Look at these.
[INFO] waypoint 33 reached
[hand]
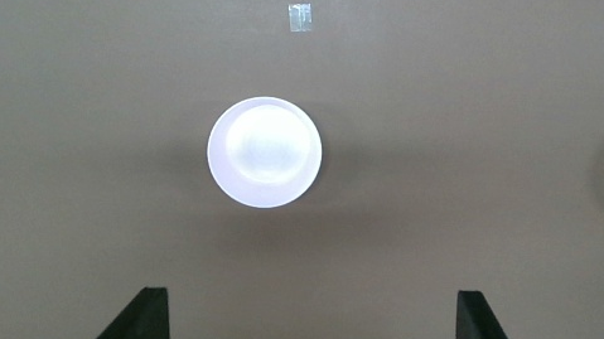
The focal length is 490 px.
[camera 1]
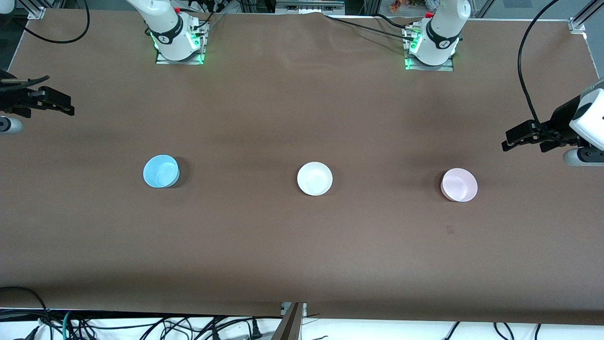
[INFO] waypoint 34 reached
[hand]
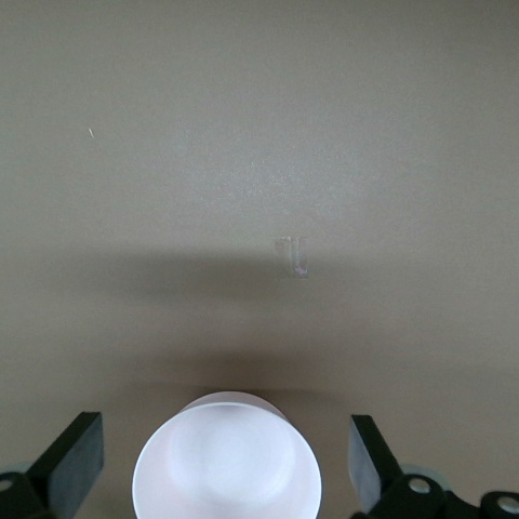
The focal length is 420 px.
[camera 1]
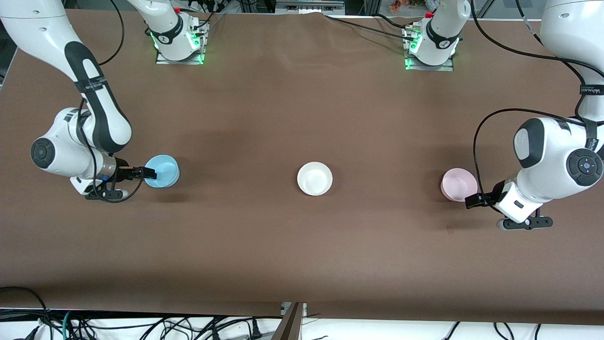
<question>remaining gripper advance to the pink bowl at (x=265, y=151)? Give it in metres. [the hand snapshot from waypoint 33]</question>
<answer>0.394 metres</answer>
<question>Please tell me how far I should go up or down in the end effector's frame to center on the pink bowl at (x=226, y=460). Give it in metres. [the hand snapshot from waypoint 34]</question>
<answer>0.094 metres down</answer>
